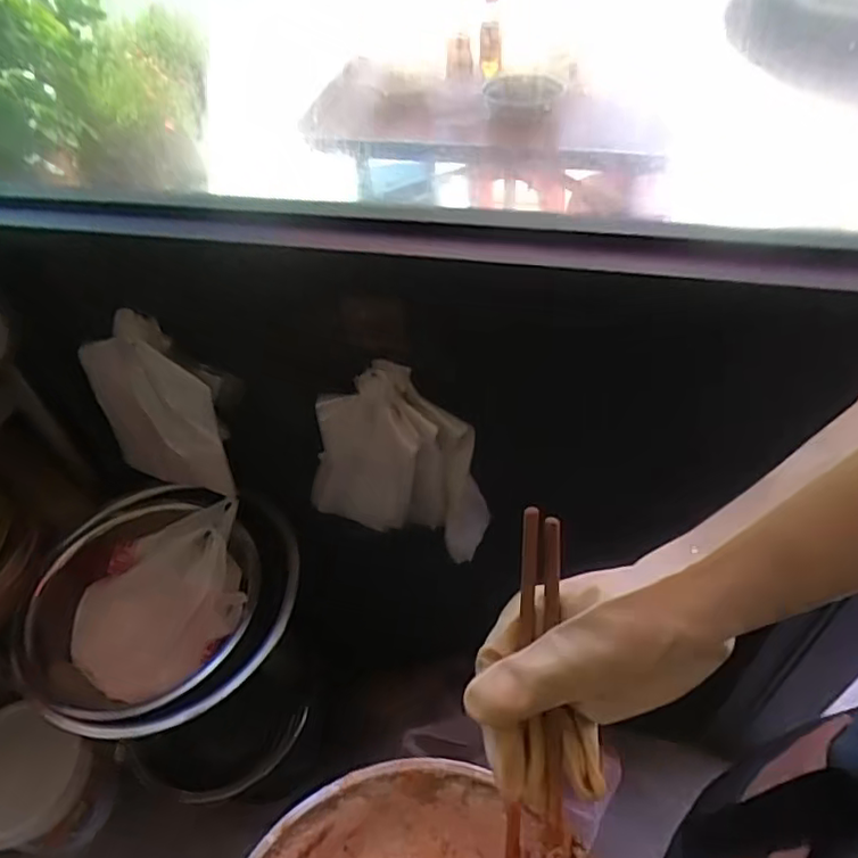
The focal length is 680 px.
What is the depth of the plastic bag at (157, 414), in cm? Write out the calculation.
Edges: (130, 309), (217, 493)
True size ≈ 25.8 cm
Size in the image = sqrt((217 - 130)^2 + (493 - 309)^2) = 204 px
Depth = focal length * true size / size in the image = 680 * 25.8 / 204 = 86.0 cm
